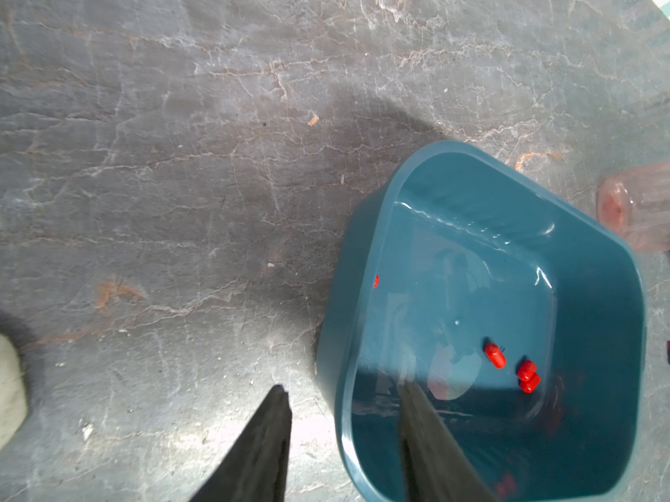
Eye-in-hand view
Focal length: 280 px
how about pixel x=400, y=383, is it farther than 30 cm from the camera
no

